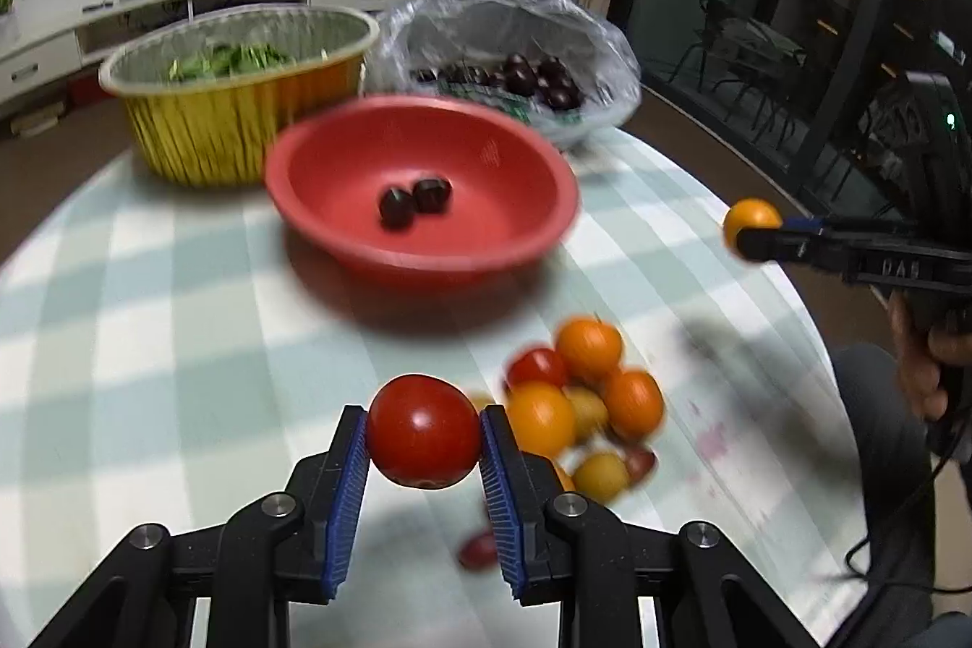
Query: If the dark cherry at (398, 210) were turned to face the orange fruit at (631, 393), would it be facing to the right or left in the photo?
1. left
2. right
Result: 2
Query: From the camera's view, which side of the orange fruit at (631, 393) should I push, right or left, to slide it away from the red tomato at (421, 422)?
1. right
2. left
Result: 2
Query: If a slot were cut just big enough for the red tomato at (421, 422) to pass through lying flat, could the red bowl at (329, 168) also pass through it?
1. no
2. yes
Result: 1
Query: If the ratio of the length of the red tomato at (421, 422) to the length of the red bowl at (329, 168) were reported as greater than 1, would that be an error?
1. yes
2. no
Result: 1
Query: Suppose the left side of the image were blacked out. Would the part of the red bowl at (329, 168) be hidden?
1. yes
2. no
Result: 1
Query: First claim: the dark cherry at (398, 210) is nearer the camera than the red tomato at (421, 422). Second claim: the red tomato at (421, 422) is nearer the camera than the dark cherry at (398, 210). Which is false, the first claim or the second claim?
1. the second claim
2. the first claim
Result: 2
